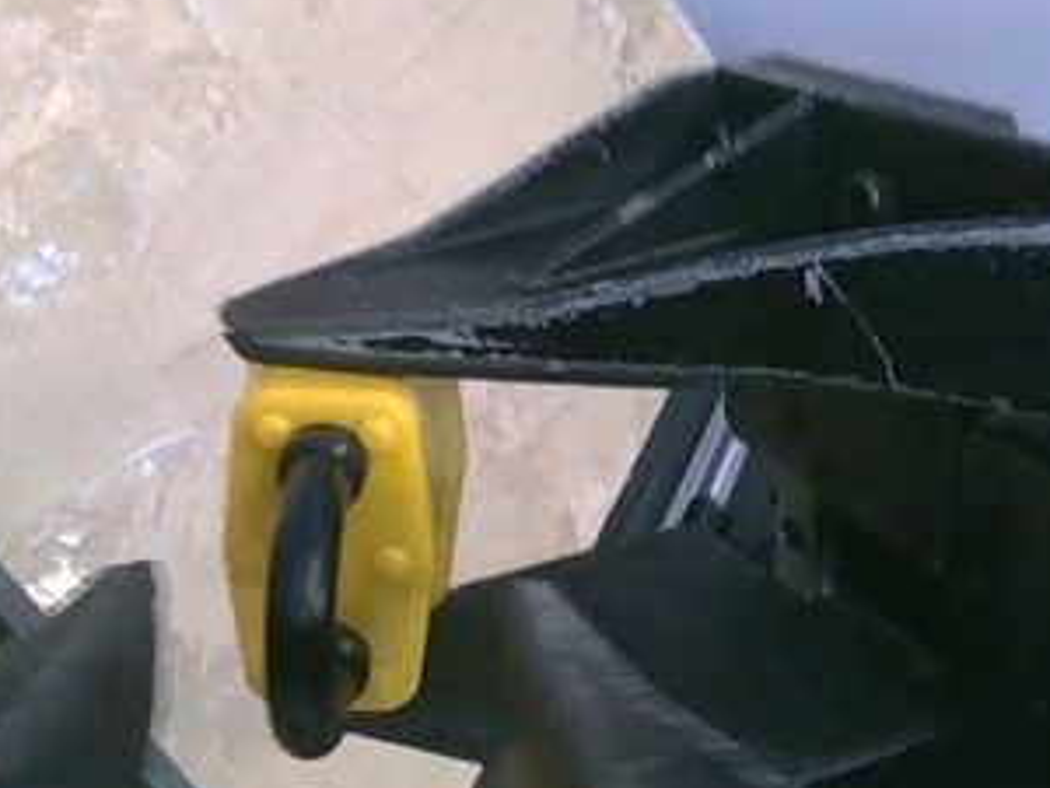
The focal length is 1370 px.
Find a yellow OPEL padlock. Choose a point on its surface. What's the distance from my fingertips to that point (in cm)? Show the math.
Where the fingertips would meet: pixel (321, 601), depth: about 14.8 cm
Yellow OPEL padlock: pixel (348, 467), depth: about 16.1 cm
Forward = object depth - fingertip depth = 16.1 - 14.8 = 1.3 cm
Right of the fingertips: about 0.2 cm
Down from the fingertips: about -1.4 cm
Total distance = sqrt(forward^2 + right^2 + down^2) = sqrt(1.3^2 + 0.2^2 + (-1.4)^2) = 1.9 cm
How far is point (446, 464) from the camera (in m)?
0.180
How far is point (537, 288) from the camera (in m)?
0.163
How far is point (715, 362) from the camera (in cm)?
15.2
